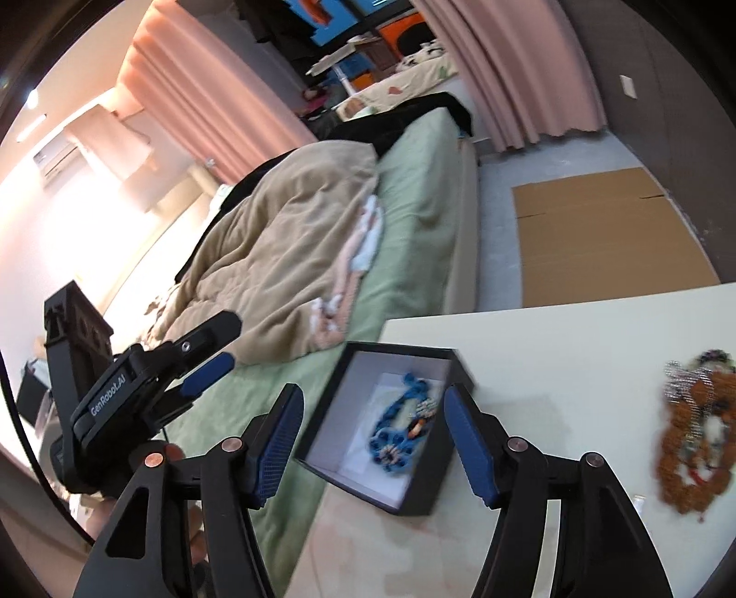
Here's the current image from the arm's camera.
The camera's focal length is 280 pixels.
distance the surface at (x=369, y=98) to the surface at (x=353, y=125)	56 centimeters
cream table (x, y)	(x=552, y=350)
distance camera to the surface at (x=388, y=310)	37 centimeters
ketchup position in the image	not in frame
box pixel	(x=331, y=442)
